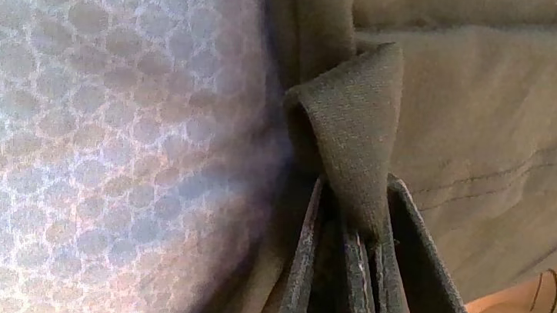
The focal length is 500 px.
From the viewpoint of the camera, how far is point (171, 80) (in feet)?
0.372

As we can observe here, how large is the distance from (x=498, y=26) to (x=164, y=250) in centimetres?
11.7

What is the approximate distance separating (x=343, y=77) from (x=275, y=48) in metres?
0.022

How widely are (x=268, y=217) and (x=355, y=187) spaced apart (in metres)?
0.044

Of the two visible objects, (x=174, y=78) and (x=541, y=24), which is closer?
(x=174, y=78)

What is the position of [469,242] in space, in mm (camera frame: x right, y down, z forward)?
(77, 35, 194)

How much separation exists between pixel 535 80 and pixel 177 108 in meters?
0.113

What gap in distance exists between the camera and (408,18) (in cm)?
13.6

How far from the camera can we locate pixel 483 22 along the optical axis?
0.149m

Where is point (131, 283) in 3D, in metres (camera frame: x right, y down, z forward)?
(-0.038, 0.033, 0.131)

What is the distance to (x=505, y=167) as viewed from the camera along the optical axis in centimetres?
16.9

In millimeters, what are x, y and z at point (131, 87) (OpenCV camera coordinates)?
(-31, -14, 109)

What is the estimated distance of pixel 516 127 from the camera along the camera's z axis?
0.163 metres

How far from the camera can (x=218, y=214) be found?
0.136m

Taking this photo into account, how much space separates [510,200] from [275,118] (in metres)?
0.098

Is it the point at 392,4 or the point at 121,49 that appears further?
the point at 392,4

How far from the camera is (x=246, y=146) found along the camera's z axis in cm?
13.1

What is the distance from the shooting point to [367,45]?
0.407ft

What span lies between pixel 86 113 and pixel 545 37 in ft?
0.437

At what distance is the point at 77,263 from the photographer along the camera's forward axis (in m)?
0.120
